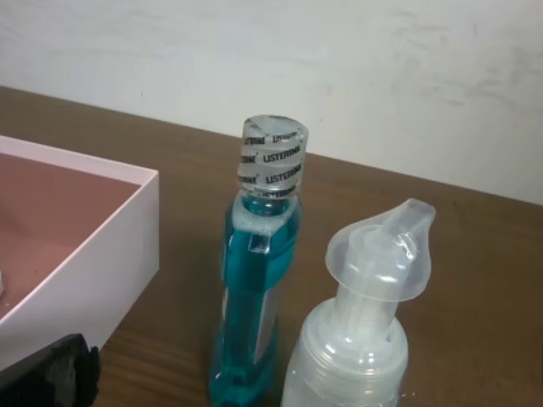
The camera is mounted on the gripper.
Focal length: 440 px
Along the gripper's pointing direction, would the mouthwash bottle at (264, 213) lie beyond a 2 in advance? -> yes
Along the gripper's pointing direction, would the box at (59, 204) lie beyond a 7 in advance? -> yes
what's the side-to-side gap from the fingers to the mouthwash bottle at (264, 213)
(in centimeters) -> 1.8 cm left
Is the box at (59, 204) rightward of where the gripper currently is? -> no
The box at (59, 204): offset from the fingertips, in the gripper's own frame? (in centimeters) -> 19.5 cm left, 7.8 cm down and 24.2 cm forward
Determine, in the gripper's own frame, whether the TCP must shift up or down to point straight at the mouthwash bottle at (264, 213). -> down
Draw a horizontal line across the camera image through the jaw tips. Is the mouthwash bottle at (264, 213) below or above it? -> above
